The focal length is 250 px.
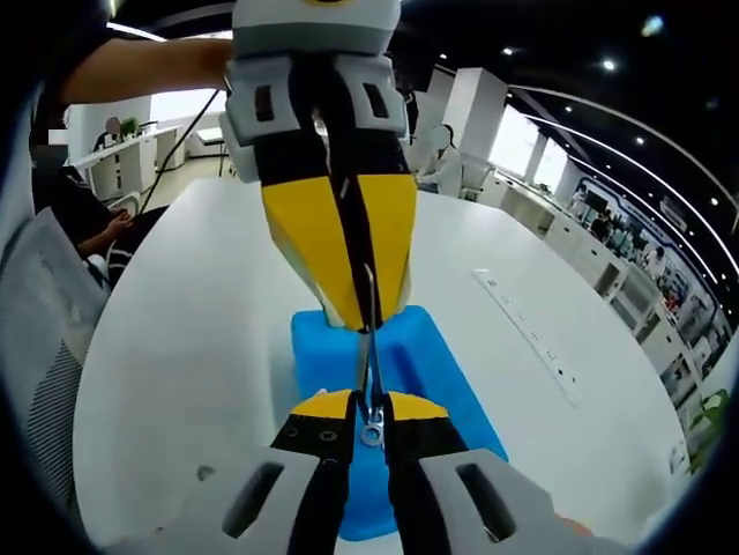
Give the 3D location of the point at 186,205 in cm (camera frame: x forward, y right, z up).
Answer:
(38.6, -38.7, 16.2)

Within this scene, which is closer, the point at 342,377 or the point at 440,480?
the point at 440,480

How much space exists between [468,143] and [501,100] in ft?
3.79

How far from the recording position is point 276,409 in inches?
6.58

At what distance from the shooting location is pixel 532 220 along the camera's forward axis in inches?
103.32

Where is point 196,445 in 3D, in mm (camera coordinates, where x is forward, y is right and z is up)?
(118, -132, -124)

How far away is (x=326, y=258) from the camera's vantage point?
6.8cm

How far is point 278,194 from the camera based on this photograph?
6.4cm

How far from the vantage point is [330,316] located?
72 millimetres

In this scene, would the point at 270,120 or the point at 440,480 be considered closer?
the point at 440,480

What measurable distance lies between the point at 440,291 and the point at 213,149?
4.55 m

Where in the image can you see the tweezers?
(370, 348)

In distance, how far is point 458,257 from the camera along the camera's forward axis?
0.45m

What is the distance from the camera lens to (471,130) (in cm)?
316.6

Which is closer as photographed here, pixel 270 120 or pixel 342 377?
pixel 270 120

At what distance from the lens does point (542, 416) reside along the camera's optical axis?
0.20m

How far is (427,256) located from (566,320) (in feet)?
1.06

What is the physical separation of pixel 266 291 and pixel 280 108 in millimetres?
229
